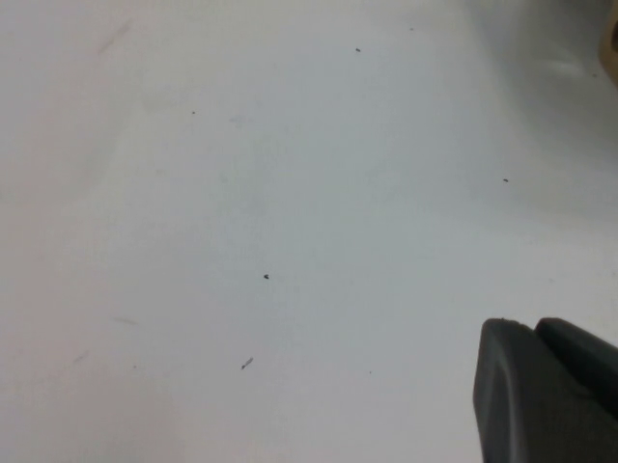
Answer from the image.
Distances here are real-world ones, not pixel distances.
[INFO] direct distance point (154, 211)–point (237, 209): 43 millimeters
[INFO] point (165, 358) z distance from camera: 247 millimeters
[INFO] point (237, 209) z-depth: 319 millimeters
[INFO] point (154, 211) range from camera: 313 millimeters
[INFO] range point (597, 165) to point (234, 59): 264 millimeters
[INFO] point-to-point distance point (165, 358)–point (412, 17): 407 millimeters
